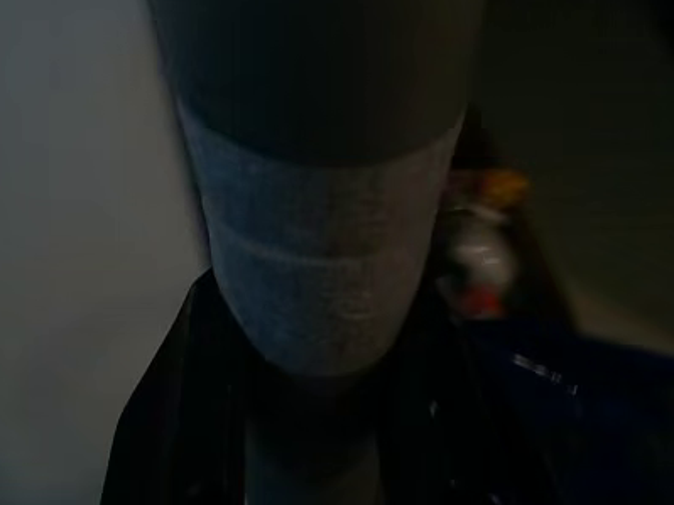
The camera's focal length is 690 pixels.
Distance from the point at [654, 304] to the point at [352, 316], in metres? ~0.989 m
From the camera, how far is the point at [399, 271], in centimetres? 6.6 cm, roughly.
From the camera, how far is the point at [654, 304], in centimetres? I'd estimate 96.2 cm.
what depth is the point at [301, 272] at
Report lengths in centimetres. The camera is 6.3 cm from the point at [301, 272].
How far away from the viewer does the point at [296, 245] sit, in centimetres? 6.0 cm from the camera.
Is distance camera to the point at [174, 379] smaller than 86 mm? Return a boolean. True
